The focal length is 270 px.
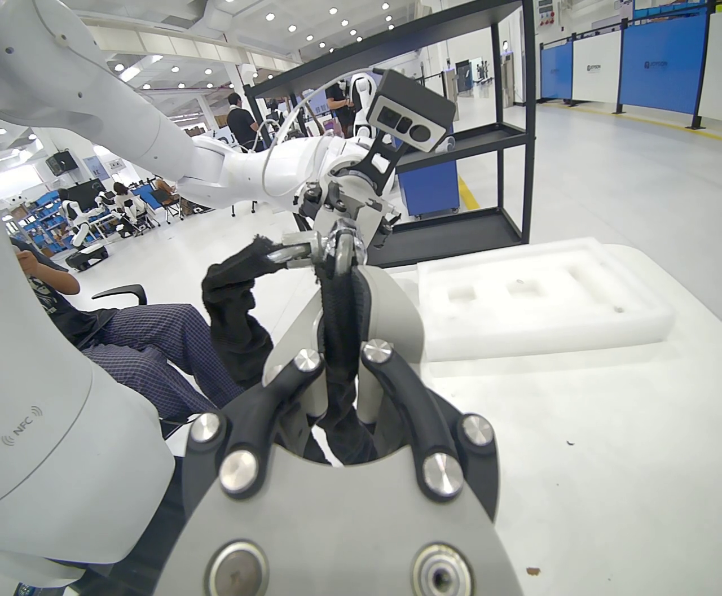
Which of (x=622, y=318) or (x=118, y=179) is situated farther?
(x=118, y=179)

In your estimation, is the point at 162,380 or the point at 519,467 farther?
the point at 162,380

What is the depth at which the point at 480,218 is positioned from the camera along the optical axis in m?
1.03

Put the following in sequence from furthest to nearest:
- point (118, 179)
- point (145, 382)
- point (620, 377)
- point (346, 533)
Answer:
point (118, 179) > point (145, 382) > point (620, 377) > point (346, 533)

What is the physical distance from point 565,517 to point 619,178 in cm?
254.1

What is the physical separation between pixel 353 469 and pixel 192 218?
536.3cm

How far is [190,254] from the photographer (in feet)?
10.08

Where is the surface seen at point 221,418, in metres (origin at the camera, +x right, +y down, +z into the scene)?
(-0.032, 0.035, 0.070)

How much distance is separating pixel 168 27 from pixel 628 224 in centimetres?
673.3

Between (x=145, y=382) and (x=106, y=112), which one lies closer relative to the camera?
(x=106, y=112)

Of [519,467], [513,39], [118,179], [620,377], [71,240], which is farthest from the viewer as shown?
[118,179]

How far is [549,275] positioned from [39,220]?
6680mm

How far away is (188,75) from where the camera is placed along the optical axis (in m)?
5.09

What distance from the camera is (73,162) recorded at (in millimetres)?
4668

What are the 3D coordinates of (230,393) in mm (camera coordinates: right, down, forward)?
(-431, 406, 1023)

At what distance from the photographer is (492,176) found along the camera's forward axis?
7.208 feet

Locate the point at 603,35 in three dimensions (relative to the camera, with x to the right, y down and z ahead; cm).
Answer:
(238.3, -227.2, 205.8)

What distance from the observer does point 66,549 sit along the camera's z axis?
235 mm

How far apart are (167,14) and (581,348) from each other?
6430 mm

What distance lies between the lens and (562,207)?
161.0cm

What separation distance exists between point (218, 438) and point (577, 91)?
13.633ft

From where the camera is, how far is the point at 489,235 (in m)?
0.92

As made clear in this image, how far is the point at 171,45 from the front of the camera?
4.45 meters
